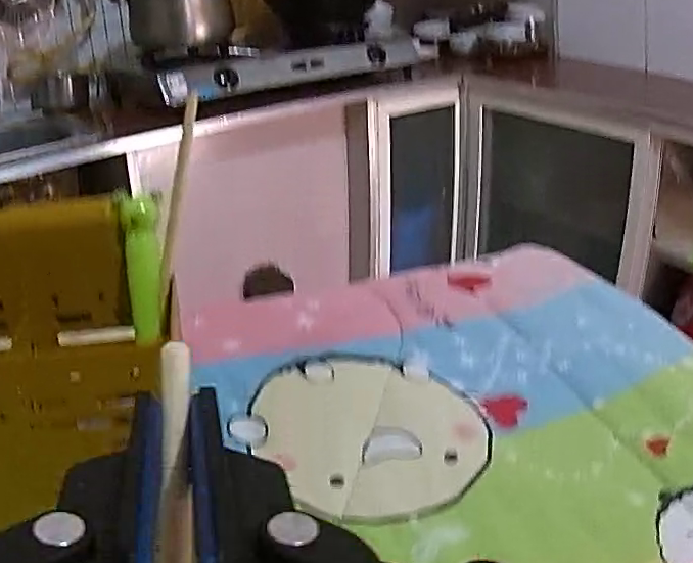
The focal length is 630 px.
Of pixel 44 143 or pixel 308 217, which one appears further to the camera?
pixel 308 217

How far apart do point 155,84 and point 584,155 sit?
958 mm

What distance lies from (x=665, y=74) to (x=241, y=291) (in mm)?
1389

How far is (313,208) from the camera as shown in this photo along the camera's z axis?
1.479 m

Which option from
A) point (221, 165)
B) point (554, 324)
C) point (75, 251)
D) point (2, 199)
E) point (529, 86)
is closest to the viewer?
point (75, 251)

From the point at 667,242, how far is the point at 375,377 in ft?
3.821

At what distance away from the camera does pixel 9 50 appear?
4.279 ft

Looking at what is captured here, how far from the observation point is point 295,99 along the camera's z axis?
1.292m

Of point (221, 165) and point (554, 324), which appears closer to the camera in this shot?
point (554, 324)

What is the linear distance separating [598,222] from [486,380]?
3.723 ft

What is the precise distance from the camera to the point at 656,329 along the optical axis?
415 millimetres

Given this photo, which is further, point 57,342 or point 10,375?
point 57,342

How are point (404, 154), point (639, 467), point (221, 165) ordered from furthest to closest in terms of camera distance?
point (404, 154), point (221, 165), point (639, 467)

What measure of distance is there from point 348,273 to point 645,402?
129.2 centimetres

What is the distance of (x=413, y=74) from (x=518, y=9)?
0.588m

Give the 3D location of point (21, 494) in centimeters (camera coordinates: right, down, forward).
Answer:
(-13.4, 9.5, 23.4)

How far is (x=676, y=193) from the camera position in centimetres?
125.7

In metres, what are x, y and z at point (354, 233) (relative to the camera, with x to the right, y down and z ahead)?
(0.020, -0.119, 1.577)

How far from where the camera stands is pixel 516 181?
1.567 m

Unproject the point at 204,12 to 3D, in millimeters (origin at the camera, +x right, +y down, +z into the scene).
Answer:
(-285, -582, 1251)

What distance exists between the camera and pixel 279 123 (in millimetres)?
1322

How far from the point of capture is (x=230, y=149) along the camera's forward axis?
1269 mm

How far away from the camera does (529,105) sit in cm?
142.8
